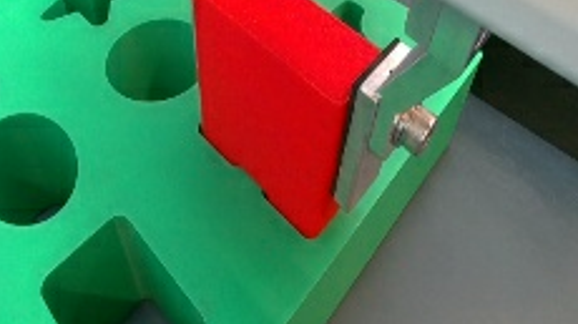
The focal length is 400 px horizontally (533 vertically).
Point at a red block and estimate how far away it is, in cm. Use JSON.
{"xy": [277, 74], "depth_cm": 11.9}
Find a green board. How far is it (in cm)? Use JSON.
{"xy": [81, 189], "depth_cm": 15.7}
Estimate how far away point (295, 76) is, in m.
0.115
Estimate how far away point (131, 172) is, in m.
0.162
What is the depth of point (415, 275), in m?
0.194
